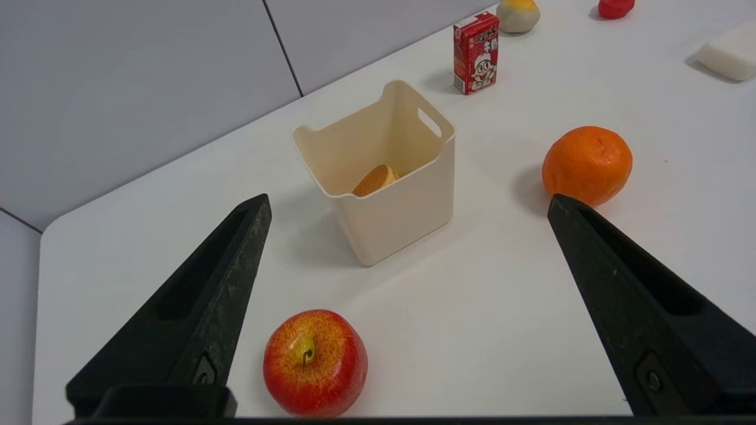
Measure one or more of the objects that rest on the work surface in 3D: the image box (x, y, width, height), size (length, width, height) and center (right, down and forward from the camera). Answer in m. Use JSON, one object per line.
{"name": "beige plastic basket", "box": [294, 81, 161, 185], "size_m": [0.211, 0.127, 0.113], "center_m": [0.028, -0.054, 0.381]}

